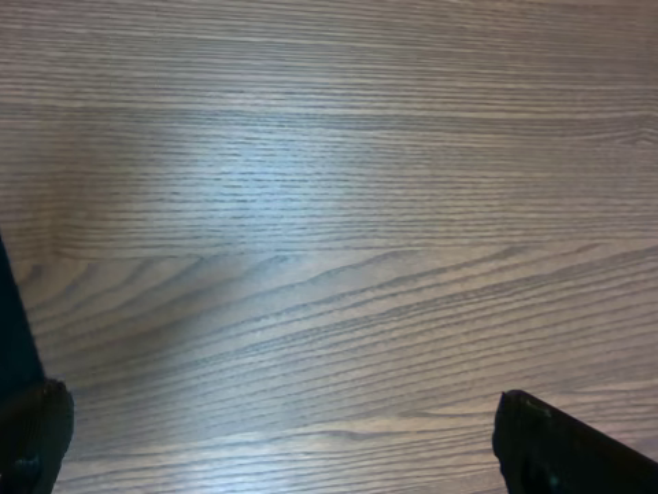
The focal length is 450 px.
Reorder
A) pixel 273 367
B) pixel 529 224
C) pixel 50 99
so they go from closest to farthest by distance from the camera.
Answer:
pixel 50 99, pixel 273 367, pixel 529 224

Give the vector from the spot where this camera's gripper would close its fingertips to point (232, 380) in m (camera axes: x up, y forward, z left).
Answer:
(-0.053, 0.191, 0.053)

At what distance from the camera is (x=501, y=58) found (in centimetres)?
33.2

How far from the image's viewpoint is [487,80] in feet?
1.081

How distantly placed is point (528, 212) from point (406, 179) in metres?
0.106

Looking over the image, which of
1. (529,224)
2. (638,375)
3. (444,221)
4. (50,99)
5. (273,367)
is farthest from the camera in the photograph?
(638,375)

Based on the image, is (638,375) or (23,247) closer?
(23,247)

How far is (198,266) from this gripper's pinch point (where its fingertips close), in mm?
193

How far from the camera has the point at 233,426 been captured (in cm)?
28.9

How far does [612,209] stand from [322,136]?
9.87 inches

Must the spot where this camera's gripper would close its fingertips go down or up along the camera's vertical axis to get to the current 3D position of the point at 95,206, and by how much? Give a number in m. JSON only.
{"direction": "up", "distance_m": 0.058}

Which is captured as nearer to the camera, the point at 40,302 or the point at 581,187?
the point at 40,302

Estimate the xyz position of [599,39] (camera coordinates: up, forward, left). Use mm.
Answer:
(159, 359, -206)

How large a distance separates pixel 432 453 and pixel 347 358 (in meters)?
0.106

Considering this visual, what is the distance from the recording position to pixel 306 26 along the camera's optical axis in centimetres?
28.2

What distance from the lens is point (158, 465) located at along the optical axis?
0.899ft

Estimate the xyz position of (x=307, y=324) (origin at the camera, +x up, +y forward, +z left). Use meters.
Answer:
(-0.052, 0.300, 0.015)

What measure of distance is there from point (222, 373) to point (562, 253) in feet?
0.905

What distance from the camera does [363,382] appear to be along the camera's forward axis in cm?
31.8

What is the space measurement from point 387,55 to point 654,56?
0.234m

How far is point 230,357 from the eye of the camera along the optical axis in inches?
11.18

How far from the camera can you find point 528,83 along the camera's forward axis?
34.2cm

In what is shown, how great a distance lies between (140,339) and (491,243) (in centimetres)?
25.6

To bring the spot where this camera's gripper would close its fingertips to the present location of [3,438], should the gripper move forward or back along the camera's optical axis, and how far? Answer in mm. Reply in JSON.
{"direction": "back", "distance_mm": 26}

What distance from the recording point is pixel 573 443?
0.074 m

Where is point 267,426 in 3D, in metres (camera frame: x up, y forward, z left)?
(-0.121, 0.296, 0.042)
